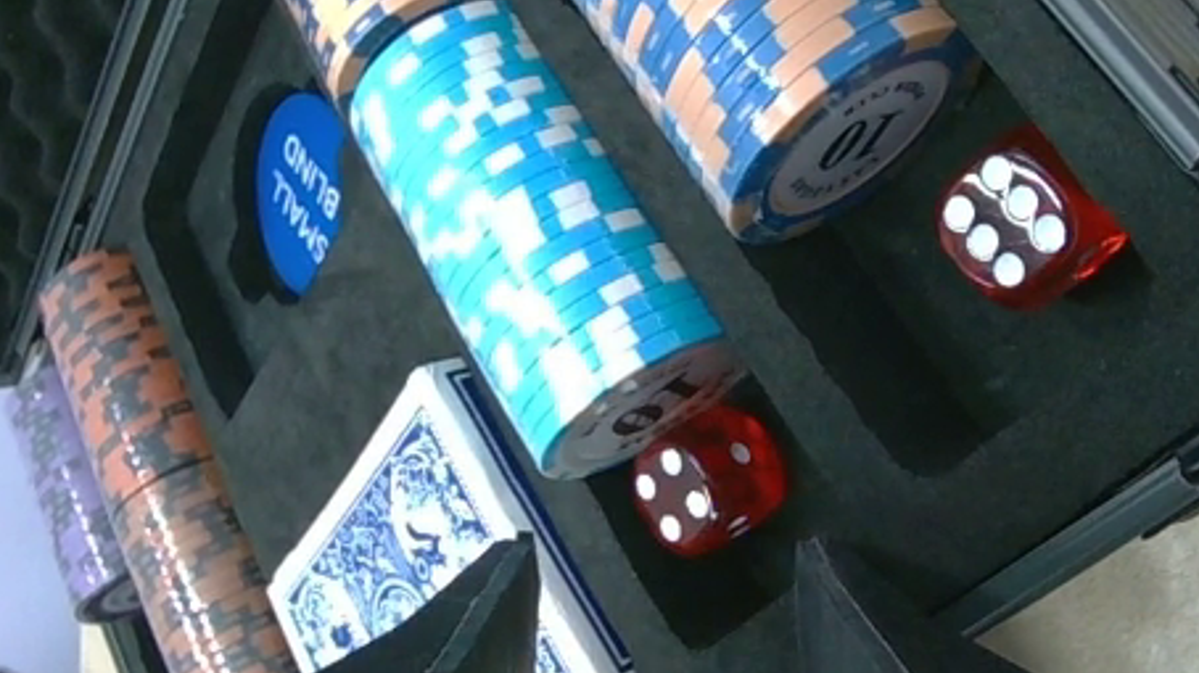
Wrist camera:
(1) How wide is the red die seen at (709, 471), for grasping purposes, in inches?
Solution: 1
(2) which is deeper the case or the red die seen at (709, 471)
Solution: red die
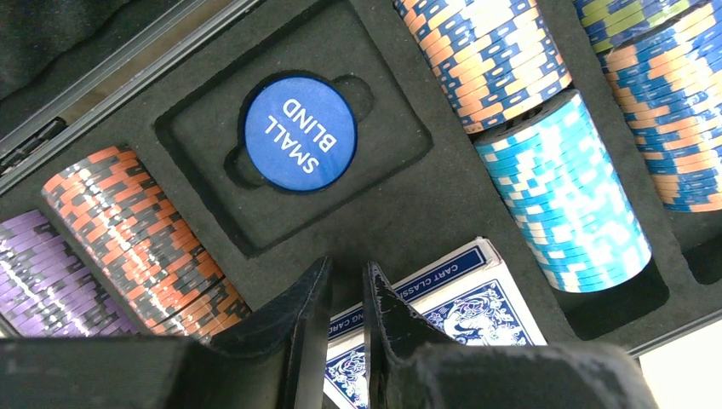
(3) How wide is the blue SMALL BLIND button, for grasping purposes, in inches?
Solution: 2
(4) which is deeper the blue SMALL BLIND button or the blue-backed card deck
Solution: blue SMALL BLIND button
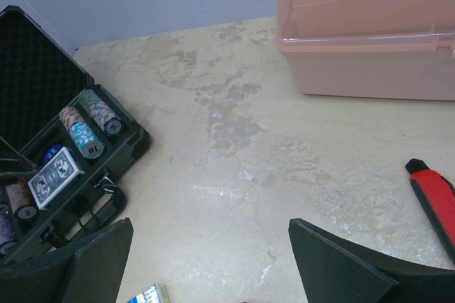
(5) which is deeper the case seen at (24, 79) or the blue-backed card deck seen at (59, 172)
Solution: case
